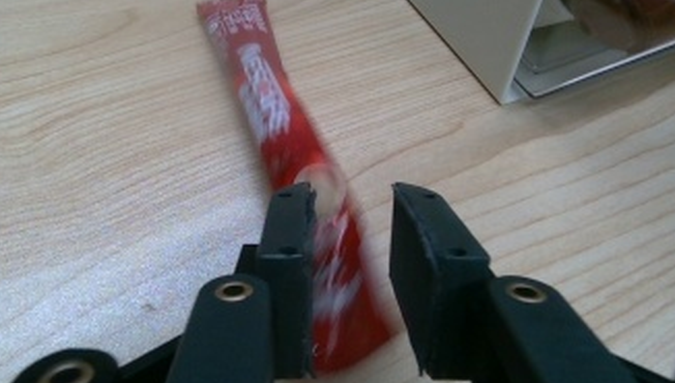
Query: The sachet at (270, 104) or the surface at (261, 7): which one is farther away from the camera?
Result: surface at (261, 7)
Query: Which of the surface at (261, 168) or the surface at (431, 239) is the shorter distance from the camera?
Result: surface at (431, 239)
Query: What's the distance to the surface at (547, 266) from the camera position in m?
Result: 0.144
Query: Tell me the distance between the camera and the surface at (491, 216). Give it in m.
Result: 0.150
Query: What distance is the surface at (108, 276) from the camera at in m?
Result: 0.116
